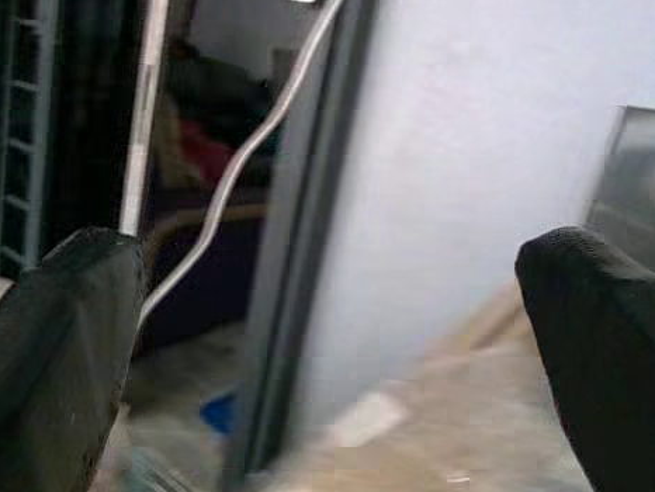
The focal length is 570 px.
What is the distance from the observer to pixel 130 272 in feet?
0.30

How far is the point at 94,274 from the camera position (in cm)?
7.6

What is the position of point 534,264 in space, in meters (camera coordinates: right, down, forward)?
(0.035, 0.003, 0.100)

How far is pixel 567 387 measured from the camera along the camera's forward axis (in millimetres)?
89

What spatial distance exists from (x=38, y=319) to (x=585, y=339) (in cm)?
7.2

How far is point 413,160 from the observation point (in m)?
0.71

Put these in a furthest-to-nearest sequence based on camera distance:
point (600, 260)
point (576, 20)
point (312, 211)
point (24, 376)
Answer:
point (312, 211) > point (576, 20) > point (600, 260) > point (24, 376)

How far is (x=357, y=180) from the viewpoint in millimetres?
755

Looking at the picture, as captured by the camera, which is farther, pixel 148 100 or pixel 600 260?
pixel 148 100

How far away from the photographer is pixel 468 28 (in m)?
0.64

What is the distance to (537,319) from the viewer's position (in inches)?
3.88

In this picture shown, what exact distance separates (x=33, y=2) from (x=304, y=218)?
580 millimetres

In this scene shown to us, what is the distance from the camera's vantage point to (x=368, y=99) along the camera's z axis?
0.72 meters

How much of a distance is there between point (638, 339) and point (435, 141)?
2.096 ft

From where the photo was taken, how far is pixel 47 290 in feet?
0.23

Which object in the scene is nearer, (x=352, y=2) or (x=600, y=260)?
(x=600, y=260)

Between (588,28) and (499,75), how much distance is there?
0.10 m

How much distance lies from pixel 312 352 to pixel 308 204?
0.730ft

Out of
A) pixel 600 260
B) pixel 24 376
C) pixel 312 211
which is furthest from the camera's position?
pixel 312 211

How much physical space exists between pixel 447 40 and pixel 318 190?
25.4 cm

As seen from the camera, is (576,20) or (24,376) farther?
(576,20)

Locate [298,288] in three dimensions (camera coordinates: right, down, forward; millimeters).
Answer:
(-43, 61, 839)

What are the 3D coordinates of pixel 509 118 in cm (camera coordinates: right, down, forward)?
(19.8, -13.9, 63.6)
